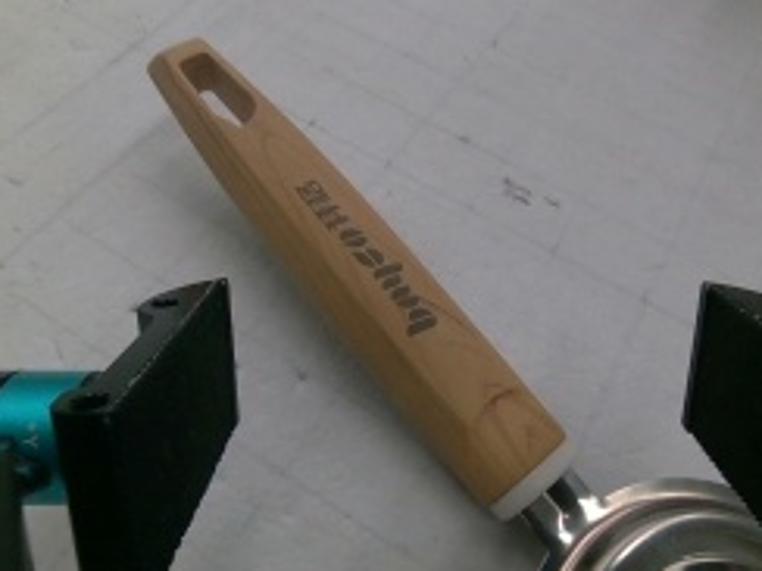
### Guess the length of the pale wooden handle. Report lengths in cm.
11.9cm

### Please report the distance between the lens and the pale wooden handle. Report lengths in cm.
12.0cm

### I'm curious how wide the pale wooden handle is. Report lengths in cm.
2.1cm

